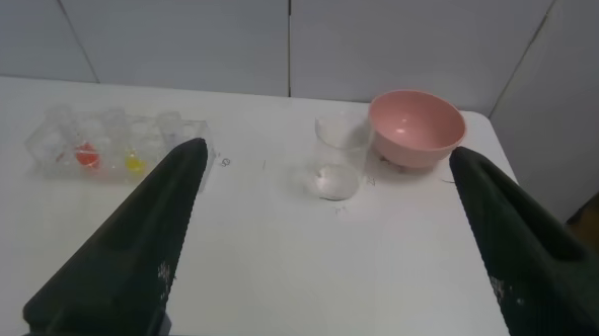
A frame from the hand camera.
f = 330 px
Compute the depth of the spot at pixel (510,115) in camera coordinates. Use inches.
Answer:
~25.0 inches
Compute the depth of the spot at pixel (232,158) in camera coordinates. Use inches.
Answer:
~21.2 inches
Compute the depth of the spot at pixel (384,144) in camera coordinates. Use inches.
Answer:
~19.1 inches
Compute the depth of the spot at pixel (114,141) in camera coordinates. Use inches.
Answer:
~17.5 inches
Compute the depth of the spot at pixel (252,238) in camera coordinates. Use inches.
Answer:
~17.3 inches
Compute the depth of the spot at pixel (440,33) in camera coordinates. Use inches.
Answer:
~21.2 inches
